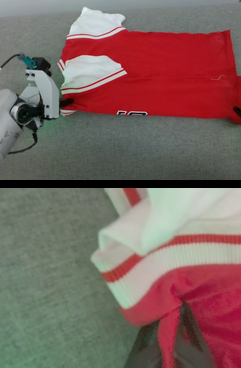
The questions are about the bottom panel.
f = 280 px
Prompt: What is the distance between the camera and the point at (44, 257)? Use inches. Tell me briefly.
Response: Maybe 3.7 inches.

Prompt: Can you tell if the point at (36, 353) is more than 2 inches away from the camera? Reply YES or NO.
Response: YES.

Prompt: what depth is the point at (35, 326) at
Use inches. Tell me briefly.
Response: Maybe 3.8 inches.

